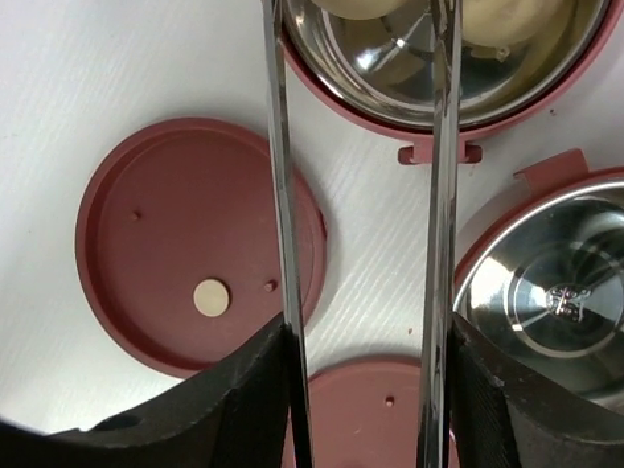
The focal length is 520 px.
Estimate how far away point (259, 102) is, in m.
0.28
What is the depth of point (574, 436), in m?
0.06
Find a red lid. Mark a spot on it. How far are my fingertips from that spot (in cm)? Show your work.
Where the fingertips would meet: pixel (366, 324), depth ≈ 14.9 cm
Red lid: pixel (177, 243), depth ≈ 29.0 cm
Ahead = object depth - fingertip depth = 29.0 - 14.9 = 14.1 cm
Right of the fingertips ≈ -10.8 cm
Down from the fingertips ≈ -2.5 cm
Total distance = √(ahead² + right² + down²) = √(14.1² + (-10.8)² + (-2.5)²) = 17.9 cm
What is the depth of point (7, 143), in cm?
29.8
